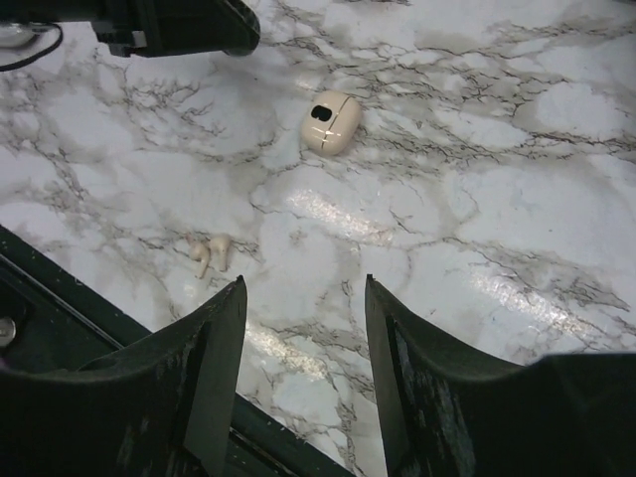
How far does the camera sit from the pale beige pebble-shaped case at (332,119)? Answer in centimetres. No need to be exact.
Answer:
32
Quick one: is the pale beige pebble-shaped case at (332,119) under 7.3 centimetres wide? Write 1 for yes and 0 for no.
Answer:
1
